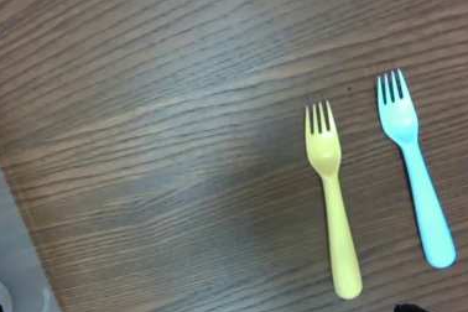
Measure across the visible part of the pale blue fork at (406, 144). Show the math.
Actual span ≈ 15.7 cm
Edges: (385, 73), (443, 266)
Span in pixels = √((443 − 385)² + (266 − 73)²) = 202 px
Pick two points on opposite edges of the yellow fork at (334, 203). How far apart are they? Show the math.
Actual span ≈ 15.8 cm
Edges: (314, 105), (354, 298)
Span in pixels = √((354 − 314)² + (298 − 105)²) = 197 px
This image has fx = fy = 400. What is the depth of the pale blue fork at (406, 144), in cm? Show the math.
Depth = focal length × actual span ÷ span in pixels = 400 × 15.7 ÷ 202 = 31.1 cm
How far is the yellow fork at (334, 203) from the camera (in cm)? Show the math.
Depth = focal length × actual span ÷ span in pixels = 400 × 15.8 ÷ 197 = 32.1 cm
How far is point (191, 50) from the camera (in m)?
0.318
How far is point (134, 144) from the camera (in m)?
0.335
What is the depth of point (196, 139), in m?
0.329
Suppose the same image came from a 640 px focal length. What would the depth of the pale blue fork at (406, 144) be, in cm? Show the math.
Depth = focal length × actual span ÷ span in pixels = 640 × 15.7 ÷ 202 = 49.7 cm
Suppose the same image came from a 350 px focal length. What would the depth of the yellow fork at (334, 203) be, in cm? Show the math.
Depth = focal length × actual span ÷ span in pixels = 350 × 15.8 ÷ 197 = 28.1 cm
